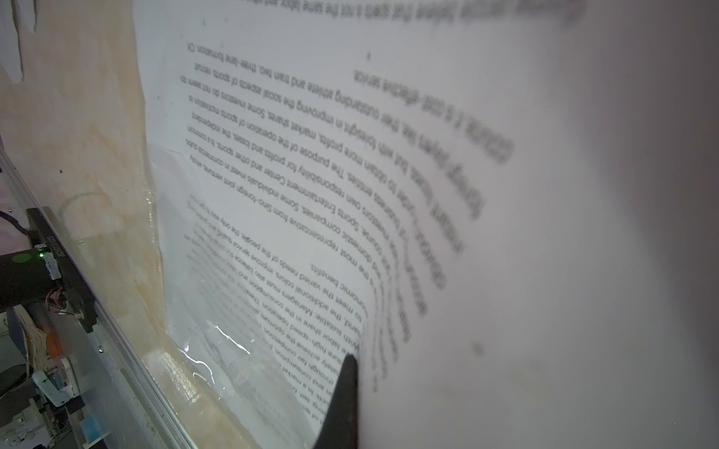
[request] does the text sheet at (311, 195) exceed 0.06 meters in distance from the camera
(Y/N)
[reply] Y
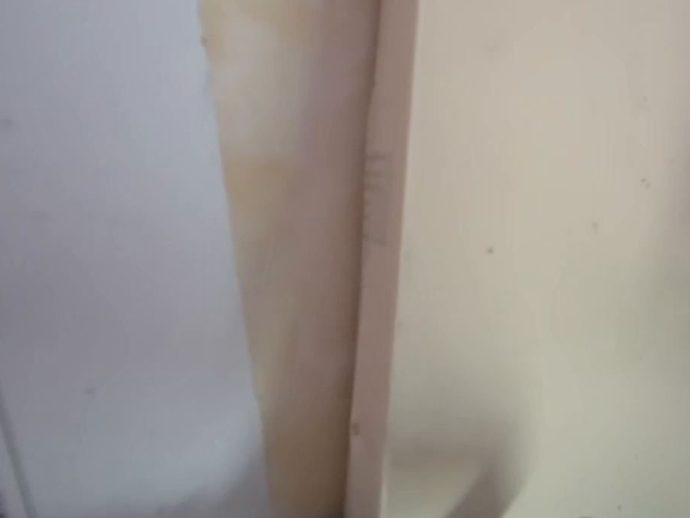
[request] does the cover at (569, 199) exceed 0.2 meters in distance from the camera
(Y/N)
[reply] N
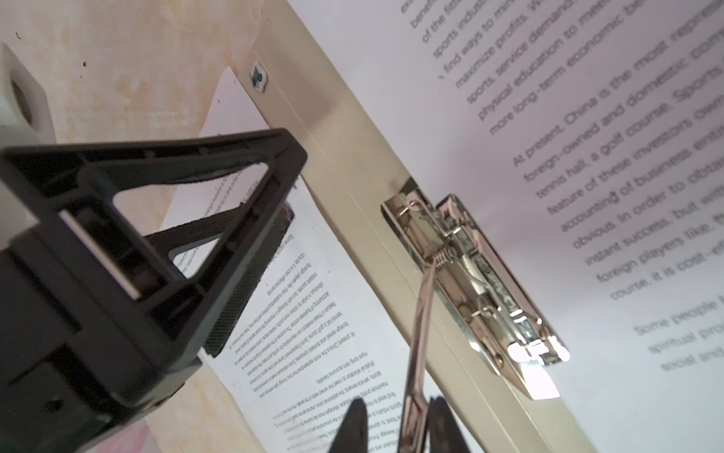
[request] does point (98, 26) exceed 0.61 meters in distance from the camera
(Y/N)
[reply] N
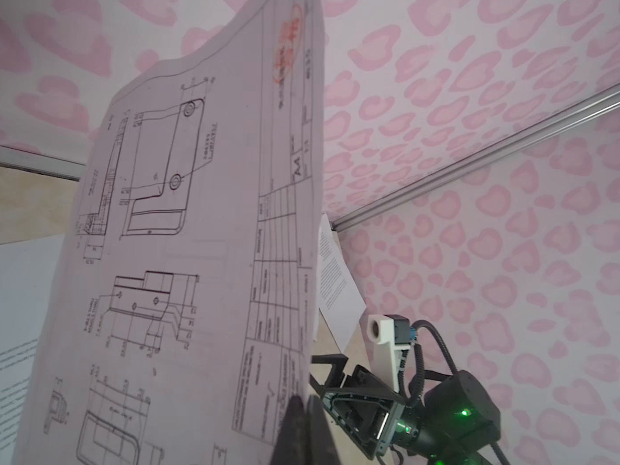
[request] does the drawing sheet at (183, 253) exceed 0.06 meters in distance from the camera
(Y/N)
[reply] Y
